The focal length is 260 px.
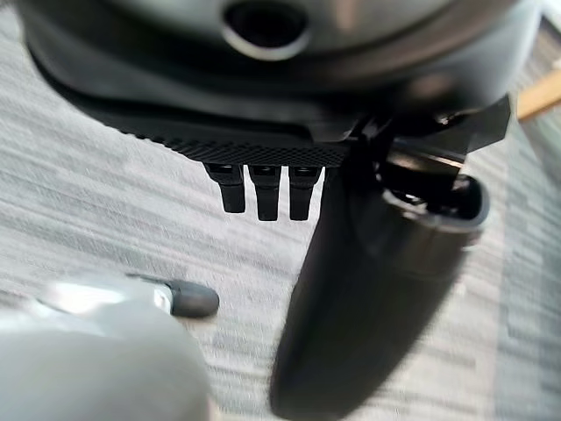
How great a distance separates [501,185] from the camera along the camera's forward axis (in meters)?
0.973

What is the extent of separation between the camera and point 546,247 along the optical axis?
3.303ft

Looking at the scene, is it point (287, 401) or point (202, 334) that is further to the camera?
point (202, 334)

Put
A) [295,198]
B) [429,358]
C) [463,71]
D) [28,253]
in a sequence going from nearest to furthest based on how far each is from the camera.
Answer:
[463,71]
[295,198]
[28,253]
[429,358]

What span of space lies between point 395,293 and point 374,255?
1.2 centimetres

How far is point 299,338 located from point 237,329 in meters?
0.548

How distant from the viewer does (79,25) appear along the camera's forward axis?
0.041 m

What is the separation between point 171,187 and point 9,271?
304 mm

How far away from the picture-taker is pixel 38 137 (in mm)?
500

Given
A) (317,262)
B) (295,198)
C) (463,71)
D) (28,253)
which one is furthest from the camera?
(28,253)

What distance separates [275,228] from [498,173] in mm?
882

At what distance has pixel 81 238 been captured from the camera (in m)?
0.500

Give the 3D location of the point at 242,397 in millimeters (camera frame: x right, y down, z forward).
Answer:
(-107, 374, 562)

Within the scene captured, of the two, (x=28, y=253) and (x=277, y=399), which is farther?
(x=28, y=253)

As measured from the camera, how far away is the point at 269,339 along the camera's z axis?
1.963ft

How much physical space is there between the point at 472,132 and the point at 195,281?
57.1 cm

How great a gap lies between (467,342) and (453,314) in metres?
0.100

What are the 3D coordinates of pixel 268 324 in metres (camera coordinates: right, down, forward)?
(-0.055, 0.234, 0.602)

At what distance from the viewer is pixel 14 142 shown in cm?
48.6

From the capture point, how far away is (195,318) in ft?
1.788

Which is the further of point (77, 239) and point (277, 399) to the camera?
point (77, 239)

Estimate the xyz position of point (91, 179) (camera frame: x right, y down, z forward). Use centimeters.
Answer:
(-39.2, -8.0, 51.8)

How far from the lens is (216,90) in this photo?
0.050 m
